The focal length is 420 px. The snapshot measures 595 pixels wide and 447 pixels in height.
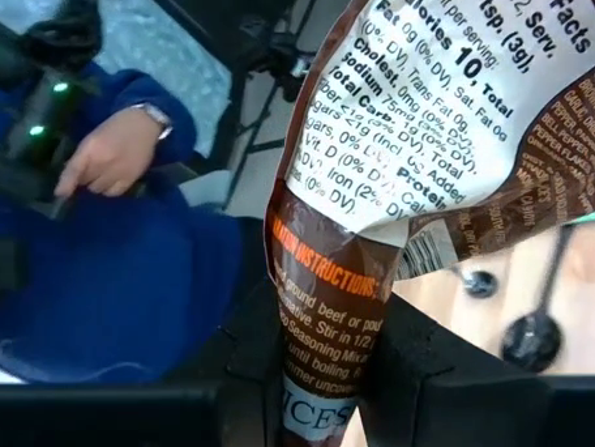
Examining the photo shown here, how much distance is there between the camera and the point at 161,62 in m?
2.398

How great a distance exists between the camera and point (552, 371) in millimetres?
360

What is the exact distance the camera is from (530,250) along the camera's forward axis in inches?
16.44

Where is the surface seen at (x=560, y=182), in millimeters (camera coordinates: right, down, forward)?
(46, -7, 76)

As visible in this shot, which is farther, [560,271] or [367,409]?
[560,271]

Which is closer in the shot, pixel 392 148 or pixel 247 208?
pixel 392 148

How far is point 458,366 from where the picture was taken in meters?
0.062

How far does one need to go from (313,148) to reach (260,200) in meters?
2.218

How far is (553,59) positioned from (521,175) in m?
0.019

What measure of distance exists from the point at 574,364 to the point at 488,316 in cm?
7.9

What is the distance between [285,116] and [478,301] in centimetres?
224.9

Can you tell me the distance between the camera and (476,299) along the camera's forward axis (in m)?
0.429

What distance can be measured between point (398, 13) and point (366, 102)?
14 millimetres

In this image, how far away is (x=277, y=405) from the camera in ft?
0.258

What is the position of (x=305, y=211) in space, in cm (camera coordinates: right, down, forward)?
(0.1, -0.2, 7.2)

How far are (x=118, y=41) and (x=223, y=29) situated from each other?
0.904 m

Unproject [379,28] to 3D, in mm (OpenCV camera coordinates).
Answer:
(13, -30, 66)

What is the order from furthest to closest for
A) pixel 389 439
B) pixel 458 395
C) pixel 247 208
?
1. pixel 247 208
2. pixel 389 439
3. pixel 458 395

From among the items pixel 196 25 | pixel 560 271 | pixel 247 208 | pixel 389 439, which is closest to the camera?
pixel 389 439

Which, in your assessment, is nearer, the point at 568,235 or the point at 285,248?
the point at 285,248

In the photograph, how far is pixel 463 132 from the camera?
2.70 inches

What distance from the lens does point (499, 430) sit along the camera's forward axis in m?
0.043

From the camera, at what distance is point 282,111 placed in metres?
2.591
